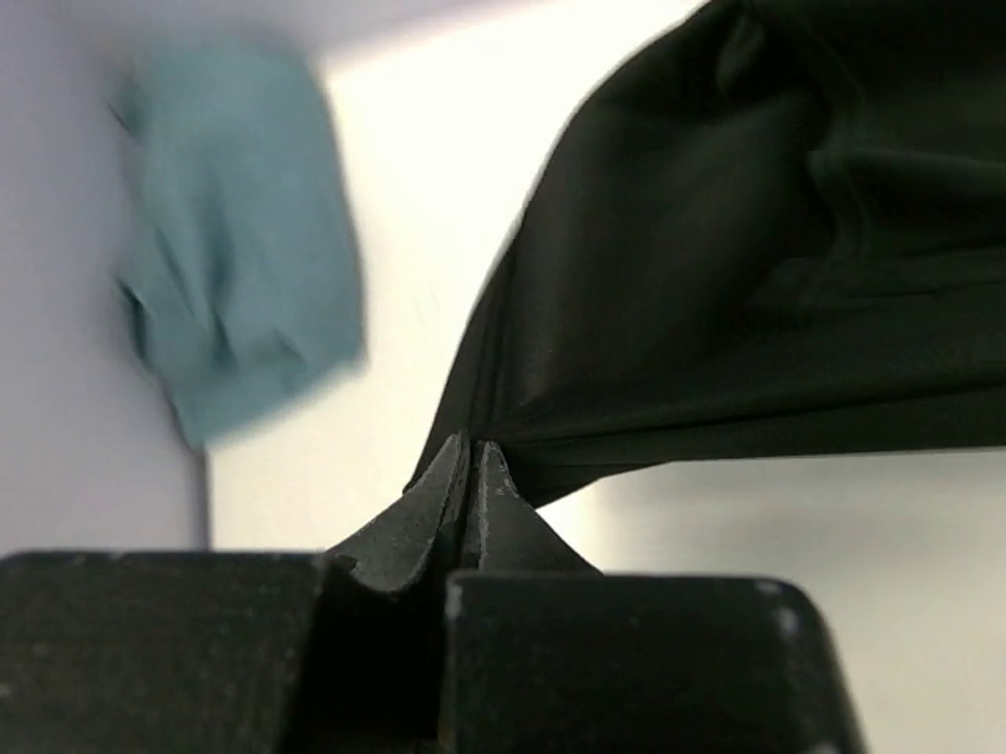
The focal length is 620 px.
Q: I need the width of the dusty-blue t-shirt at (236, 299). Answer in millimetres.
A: I'd estimate 158 millimetres.
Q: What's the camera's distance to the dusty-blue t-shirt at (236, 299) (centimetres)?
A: About 40.8 centimetres.
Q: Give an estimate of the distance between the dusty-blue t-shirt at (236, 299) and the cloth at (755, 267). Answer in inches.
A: I get 12.6 inches.
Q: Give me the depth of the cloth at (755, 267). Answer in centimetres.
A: 28.3 centimetres or so.
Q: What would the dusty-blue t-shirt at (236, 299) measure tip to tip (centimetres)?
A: 26.0 centimetres, roughly.
